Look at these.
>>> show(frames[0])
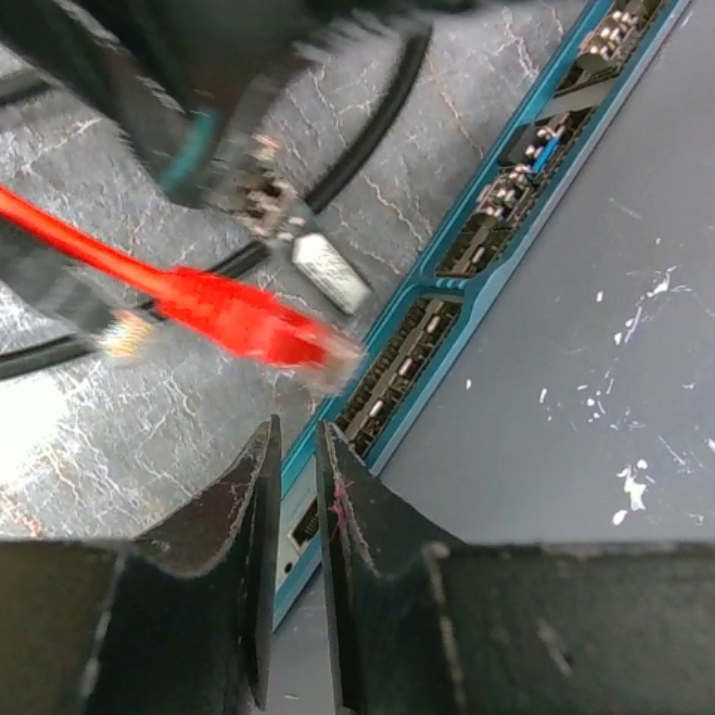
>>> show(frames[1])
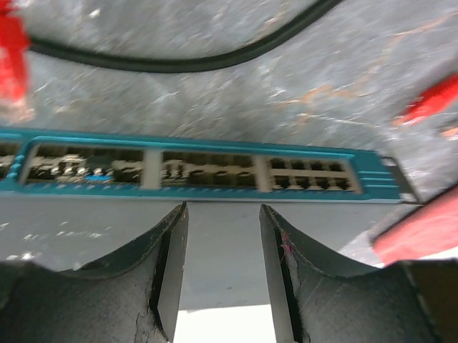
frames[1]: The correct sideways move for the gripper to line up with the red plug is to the right.
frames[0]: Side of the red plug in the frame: left.
